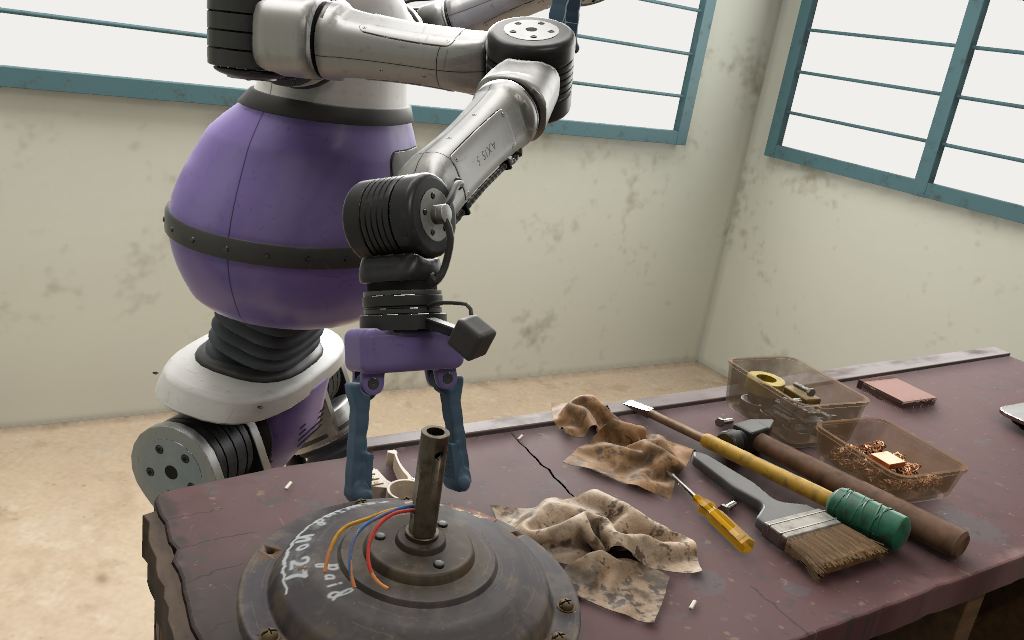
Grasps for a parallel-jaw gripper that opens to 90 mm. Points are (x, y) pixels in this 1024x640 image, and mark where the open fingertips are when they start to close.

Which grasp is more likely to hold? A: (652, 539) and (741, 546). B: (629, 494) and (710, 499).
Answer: B

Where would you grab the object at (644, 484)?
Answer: [[659, 504], [699, 486]]

